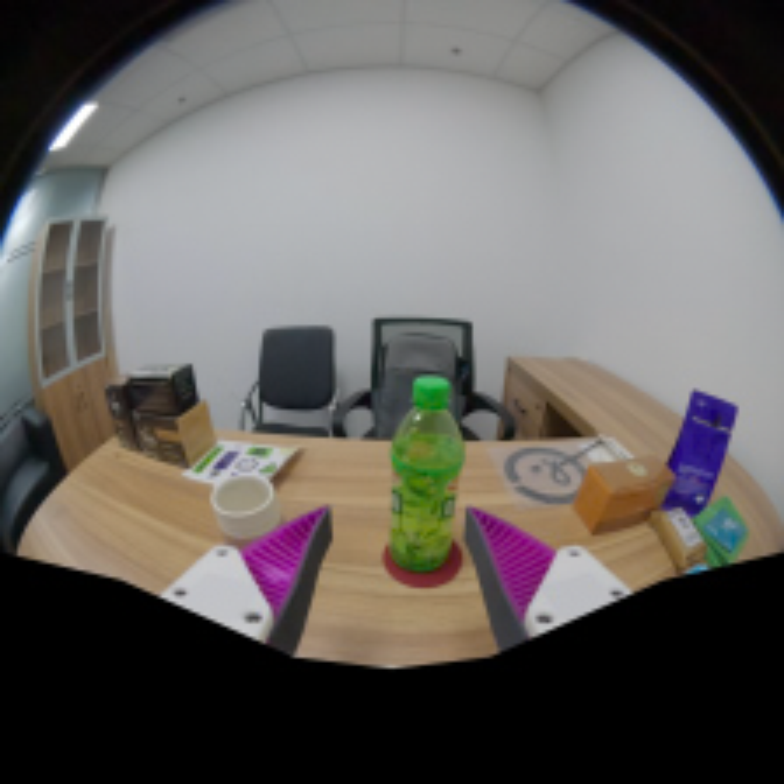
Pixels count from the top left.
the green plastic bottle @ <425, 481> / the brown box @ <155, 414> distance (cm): 46.5
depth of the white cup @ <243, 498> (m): 0.312
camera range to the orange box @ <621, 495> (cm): 27.3
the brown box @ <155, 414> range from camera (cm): 40.2
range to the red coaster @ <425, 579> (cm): 27.2
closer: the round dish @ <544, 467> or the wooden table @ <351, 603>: wooden table
